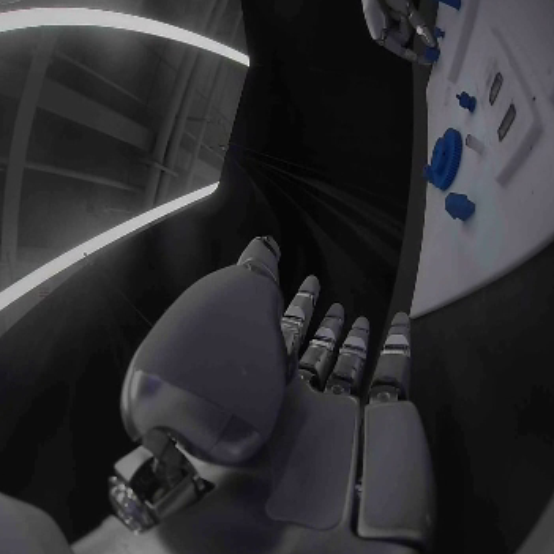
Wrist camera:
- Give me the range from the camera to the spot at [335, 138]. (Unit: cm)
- around 109.2 cm
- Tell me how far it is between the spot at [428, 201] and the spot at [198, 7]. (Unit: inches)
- around 120.4 in
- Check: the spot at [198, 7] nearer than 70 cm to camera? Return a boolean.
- false
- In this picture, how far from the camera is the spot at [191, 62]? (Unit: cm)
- around 172.8 cm
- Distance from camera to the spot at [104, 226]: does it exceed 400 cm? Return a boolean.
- false
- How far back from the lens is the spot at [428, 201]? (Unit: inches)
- around 8.2 in
